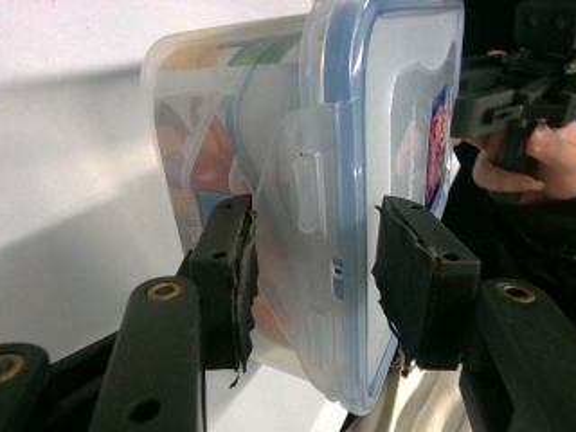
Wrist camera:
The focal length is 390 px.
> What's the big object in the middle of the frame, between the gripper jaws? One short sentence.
It's a clear plastic storage container with a blue-edged lid.
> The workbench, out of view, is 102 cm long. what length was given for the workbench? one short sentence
The workbench is 102 cm long.
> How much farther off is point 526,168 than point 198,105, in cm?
19.0
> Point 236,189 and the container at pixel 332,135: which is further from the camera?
point 236,189
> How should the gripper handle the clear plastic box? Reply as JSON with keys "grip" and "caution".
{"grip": "close the jaws slowly on opposite sides with moderate force", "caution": "avoid squeezing hard enough to flex the plastic or pop a latch open"}
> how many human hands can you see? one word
One
